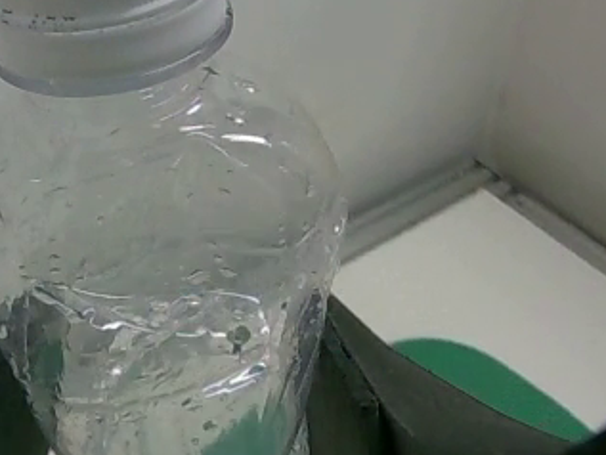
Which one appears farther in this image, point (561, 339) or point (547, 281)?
point (547, 281)

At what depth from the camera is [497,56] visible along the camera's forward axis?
916 mm

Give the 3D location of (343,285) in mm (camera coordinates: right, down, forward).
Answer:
(41, 62, 813)

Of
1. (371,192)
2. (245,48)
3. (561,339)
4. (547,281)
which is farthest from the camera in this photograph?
(371,192)

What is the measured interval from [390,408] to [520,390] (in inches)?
14.58

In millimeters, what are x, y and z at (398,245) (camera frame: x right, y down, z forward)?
(105, 20, 862)

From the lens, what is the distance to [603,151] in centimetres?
88.7

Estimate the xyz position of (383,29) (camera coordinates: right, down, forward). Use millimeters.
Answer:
(78, -197, 759)

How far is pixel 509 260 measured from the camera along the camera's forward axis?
0.854 m

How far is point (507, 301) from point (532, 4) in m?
0.334

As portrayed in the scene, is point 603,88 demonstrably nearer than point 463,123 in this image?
Yes

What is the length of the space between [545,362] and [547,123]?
1.018 feet

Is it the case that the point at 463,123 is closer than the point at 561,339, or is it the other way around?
the point at 561,339

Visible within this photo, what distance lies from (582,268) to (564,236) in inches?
2.33

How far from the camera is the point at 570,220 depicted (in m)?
0.948

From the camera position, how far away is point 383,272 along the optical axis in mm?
831

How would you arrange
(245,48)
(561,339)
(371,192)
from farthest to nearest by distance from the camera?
(371,192) → (561,339) → (245,48)

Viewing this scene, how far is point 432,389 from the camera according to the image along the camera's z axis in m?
0.096

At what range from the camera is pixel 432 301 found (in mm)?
805

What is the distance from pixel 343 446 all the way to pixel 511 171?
94.3 centimetres

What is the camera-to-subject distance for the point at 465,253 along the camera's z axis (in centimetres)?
86.0

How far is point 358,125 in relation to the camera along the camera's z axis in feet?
2.700

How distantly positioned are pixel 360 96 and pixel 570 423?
45.6 centimetres
